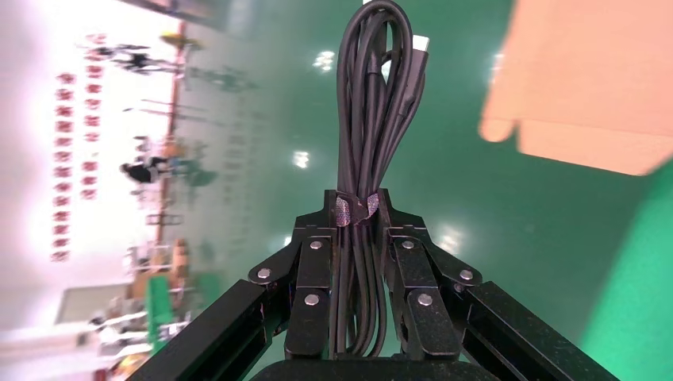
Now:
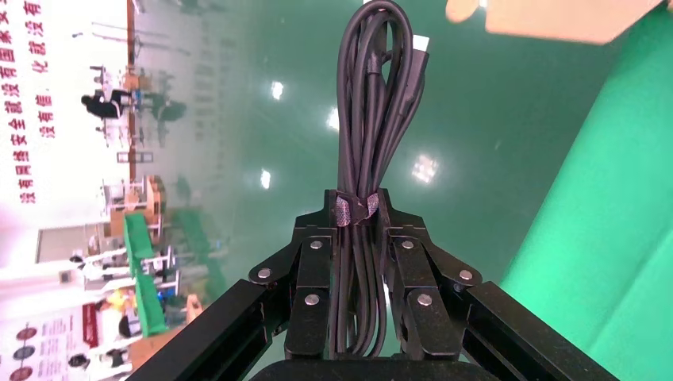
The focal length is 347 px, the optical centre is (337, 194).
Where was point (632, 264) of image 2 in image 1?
out of view
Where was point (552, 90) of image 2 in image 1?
[584, 199]
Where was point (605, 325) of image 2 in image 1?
out of view
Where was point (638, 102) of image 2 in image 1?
out of view
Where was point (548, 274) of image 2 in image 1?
out of view
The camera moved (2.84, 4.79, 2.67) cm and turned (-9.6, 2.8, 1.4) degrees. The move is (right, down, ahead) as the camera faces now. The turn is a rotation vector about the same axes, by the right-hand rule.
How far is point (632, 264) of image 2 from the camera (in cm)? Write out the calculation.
Same point in image 1: out of view, so can't triangulate
Depth by eye ≈ 30.1 cm
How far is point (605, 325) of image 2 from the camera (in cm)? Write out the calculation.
Same point in image 1: out of view, so can't triangulate
Depth by eye ≈ 32.2 cm
